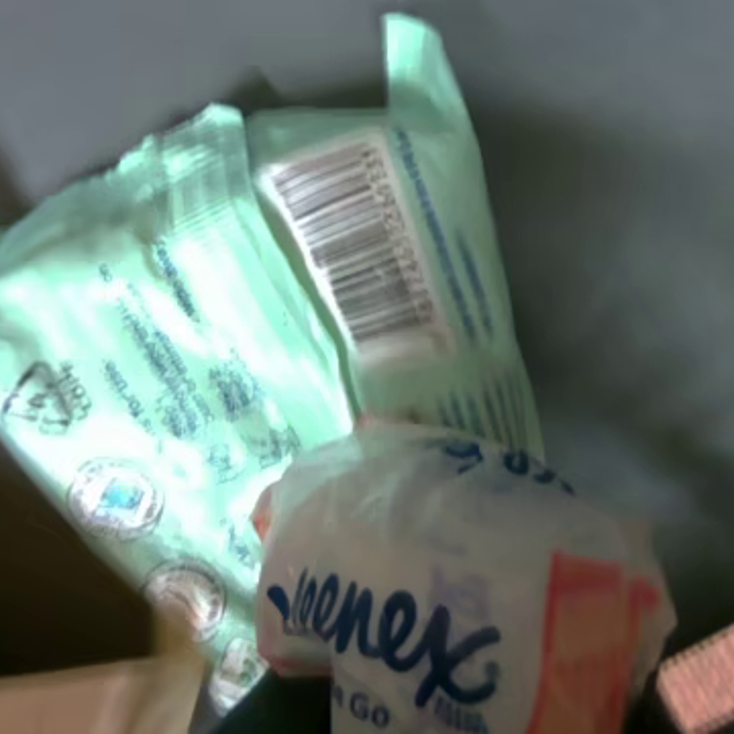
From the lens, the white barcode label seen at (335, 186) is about 8cm away.
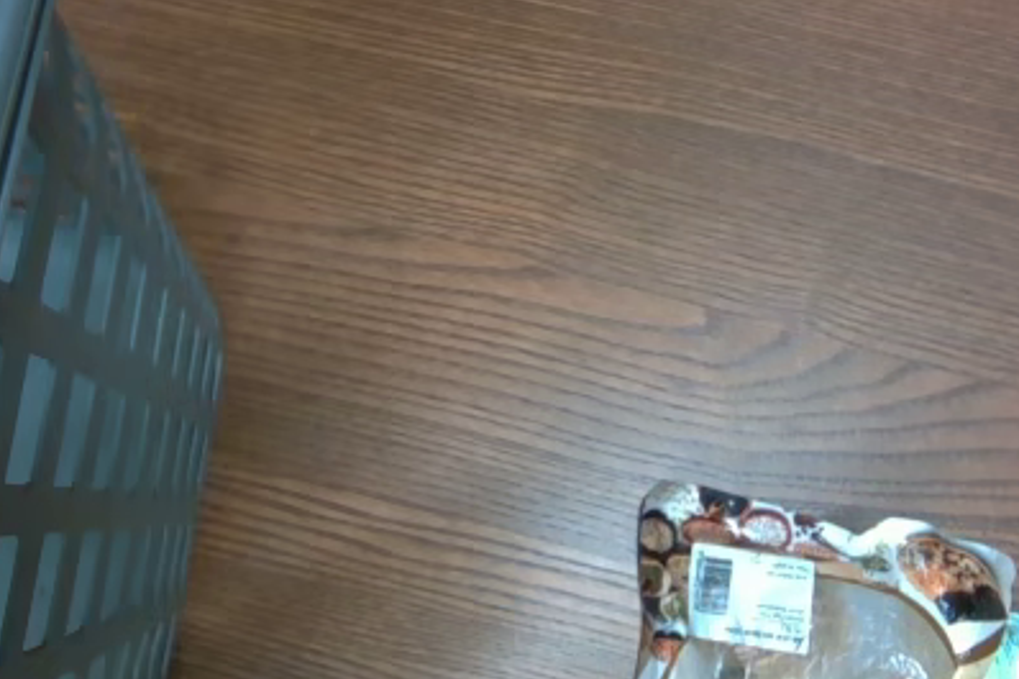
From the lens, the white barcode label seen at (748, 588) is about 34cm away.
